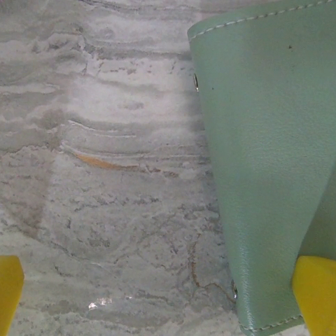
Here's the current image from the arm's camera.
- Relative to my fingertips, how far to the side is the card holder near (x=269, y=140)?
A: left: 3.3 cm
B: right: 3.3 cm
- B
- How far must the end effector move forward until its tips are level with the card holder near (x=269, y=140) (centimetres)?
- 0.9 cm
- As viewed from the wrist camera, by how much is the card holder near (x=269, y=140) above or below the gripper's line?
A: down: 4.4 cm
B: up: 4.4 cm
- B
